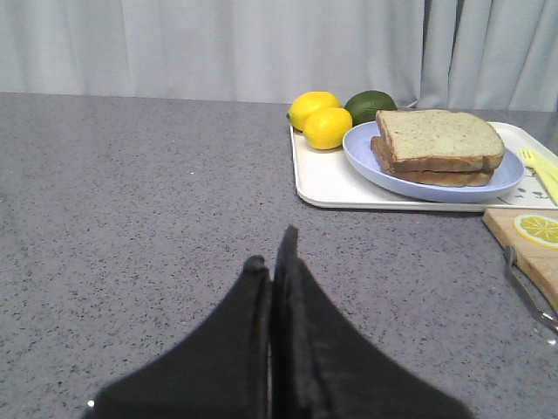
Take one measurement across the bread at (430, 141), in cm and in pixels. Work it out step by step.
Actual size: about 14.3 cm
Opposite edges: (385, 141), (502, 141)
Size in pixels = 502 - 385 = 117 px
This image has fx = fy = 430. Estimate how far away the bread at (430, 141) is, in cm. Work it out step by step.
Distance = focal length * actual size / size in pixels = 430 * 14.3 / 117 = 52.6 cm
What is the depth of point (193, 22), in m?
0.718
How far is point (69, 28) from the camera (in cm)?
71.6
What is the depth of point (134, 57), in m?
0.743
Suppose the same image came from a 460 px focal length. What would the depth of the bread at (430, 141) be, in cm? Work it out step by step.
Distance = focal length * actual size / size in pixels = 460 * 14.3 / 117 = 56.2 cm
